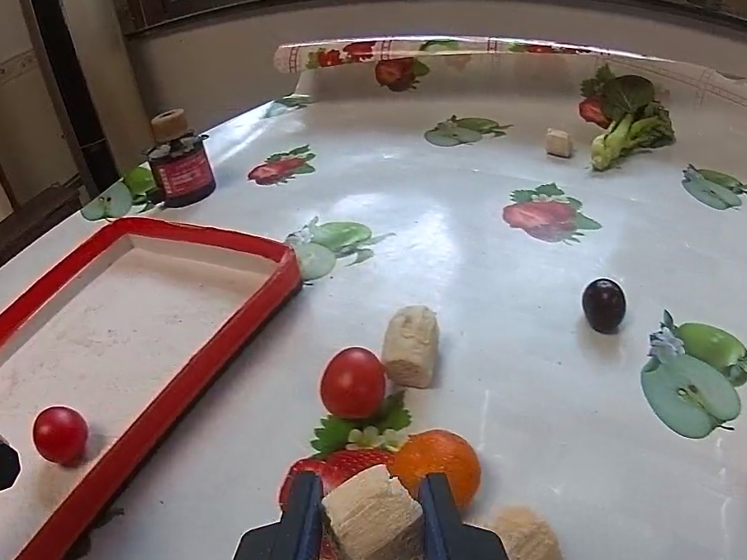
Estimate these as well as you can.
> What is the distance between the small block near (558,143) and the dark jar near (182,168), measured point to point in centimetres? Use a full sentence.
From the small block to the dark jar it is 35.3 cm.
> What is the distance between the table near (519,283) and the smaller beige chunk near (375,529), measured point to point in centimetres? Use a full sentence.
From the table to the smaller beige chunk it is 23.4 cm.
> What is the distance between the dark plum near (603,306) and the tray near (205,358), measured point to point in centimetres? Use a full sentence.
From the dark plum to the tray it is 21.5 cm.
> how wide is the red tomato, more than 6 cm? Yes or no?
no
> farther from camera: the smaller beige chunk or the dark plum? Use a full sentence.
For the smaller beige chunk versus the dark plum, the deeper object is the dark plum.
> Which is the more faraway one, the table or the small block? Use a full sentence.
Between the table and the small block, the object deeper in the scene is the small block.
